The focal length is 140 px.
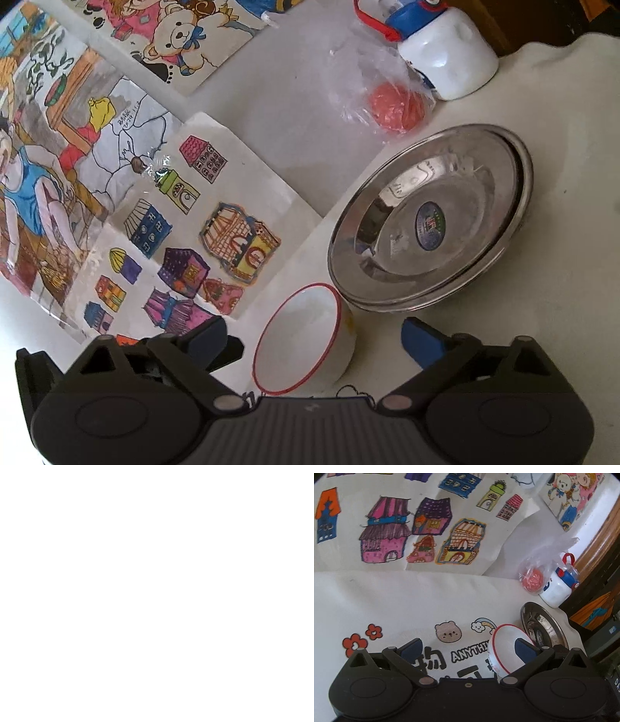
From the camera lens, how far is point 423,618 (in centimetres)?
19.0

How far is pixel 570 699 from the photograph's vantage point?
0.038 metres

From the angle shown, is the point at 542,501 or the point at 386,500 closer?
the point at 386,500

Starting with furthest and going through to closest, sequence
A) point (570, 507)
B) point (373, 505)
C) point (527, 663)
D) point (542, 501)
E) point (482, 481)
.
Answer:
1. point (570, 507)
2. point (542, 501)
3. point (482, 481)
4. point (373, 505)
5. point (527, 663)

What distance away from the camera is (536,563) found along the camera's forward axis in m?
0.389

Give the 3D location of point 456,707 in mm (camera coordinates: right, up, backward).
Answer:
(-5, -39, -44)

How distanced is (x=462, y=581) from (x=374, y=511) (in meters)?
0.209

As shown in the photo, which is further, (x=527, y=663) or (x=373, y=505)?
(x=373, y=505)

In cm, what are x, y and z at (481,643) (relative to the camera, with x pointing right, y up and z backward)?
(2.1, -5.8, -21.0)

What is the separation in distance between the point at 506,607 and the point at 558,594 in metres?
0.237

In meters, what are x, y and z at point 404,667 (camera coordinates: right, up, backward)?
(-0.035, -0.034, -0.068)

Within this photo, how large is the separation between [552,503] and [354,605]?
0.439 meters

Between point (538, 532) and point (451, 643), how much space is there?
34.2cm

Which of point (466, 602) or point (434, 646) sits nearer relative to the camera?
point (434, 646)

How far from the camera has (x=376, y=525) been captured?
145 mm

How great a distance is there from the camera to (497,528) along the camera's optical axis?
0.837 ft

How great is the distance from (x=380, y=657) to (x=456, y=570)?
239 mm

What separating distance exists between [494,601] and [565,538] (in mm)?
386

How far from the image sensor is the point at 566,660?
0.067 m

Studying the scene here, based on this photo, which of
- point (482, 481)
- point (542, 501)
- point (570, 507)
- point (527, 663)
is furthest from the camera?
point (570, 507)

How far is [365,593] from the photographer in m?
0.162

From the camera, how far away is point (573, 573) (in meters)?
0.367

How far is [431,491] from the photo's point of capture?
145mm
